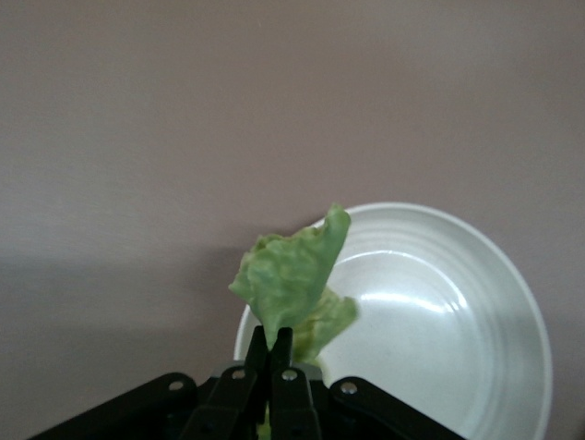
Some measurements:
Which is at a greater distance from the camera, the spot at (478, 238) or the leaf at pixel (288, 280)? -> The spot at (478, 238)
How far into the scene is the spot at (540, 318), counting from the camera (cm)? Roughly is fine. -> Around 23 cm
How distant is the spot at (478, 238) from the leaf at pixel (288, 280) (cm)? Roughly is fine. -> Around 15 cm
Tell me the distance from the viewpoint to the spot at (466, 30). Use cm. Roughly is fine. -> Around 28 cm
